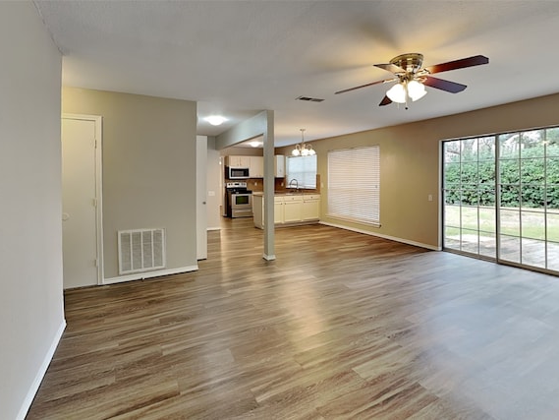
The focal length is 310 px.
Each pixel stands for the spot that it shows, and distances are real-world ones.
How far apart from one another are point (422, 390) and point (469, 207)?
4.36 metres

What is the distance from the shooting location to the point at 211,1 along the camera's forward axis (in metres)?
2.02

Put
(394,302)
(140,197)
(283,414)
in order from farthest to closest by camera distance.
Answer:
1. (140,197)
2. (394,302)
3. (283,414)

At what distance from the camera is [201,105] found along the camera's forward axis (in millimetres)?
4755

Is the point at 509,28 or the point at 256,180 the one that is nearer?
the point at 509,28

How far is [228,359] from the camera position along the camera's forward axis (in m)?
2.37

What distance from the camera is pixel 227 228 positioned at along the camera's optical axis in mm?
8438

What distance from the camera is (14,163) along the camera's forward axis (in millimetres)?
1678

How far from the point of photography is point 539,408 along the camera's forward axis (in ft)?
6.23

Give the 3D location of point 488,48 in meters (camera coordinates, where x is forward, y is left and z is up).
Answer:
(2.83, -1.84, 1.42)

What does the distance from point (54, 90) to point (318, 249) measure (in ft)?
15.5

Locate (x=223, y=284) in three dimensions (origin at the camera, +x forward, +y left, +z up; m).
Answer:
(4.04, 0.73, -0.96)

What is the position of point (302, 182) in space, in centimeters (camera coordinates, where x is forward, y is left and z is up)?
(1010, -72, 88)

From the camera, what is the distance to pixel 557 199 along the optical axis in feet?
14.5

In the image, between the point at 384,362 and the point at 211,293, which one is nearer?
the point at 384,362

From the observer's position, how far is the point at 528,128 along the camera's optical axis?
4598 millimetres

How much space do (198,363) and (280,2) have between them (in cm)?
257

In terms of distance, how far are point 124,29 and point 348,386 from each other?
3.02 meters

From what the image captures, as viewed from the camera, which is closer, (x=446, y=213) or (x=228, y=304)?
(x=228, y=304)

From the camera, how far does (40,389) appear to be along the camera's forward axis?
6.55 feet

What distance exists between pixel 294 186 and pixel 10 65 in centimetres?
900

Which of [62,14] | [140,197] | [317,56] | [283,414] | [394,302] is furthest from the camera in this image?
[140,197]

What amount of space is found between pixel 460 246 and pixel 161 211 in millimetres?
5092
